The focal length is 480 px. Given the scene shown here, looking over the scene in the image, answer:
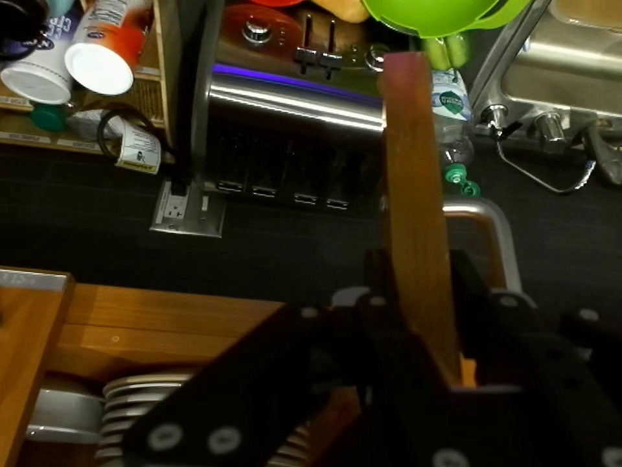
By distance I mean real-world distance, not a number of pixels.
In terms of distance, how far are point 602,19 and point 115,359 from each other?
92.3 cm

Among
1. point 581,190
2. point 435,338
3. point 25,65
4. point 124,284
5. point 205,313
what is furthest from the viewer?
point 581,190

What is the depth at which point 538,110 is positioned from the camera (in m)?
0.892

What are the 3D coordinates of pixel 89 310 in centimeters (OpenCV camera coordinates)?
(-20.1, 7.0, 44.1)

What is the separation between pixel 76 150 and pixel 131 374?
0.519 m

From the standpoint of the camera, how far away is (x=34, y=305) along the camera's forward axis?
0.413m

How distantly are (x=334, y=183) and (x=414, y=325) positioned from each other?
64.5cm

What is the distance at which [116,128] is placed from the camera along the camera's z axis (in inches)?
28.51

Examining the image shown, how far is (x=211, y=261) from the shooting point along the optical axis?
0.809 m

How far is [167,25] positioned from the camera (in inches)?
27.88

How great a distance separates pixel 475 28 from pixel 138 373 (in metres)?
0.640

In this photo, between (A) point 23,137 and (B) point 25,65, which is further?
(A) point 23,137

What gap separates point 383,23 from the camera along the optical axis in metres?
0.646

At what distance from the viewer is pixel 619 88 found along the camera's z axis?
0.934 metres

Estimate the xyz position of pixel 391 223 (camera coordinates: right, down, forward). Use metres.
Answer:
(0.026, -0.003, 0.152)

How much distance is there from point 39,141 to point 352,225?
561 millimetres

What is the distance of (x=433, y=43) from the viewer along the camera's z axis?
0.688 meters

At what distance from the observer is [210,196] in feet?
2.809

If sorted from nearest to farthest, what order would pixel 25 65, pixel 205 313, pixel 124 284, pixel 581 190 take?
1. pixel 205 313
2. pixel 25 65
3. pixel 124 284
4. pixel 581 190

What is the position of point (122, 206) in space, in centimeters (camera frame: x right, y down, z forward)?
(-32.4, -4.6, 83.5)

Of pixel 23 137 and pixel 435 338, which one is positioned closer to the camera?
pixel 435 338

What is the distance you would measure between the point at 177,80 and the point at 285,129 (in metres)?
0.243

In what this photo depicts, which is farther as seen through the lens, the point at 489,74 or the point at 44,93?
the point at 489,74
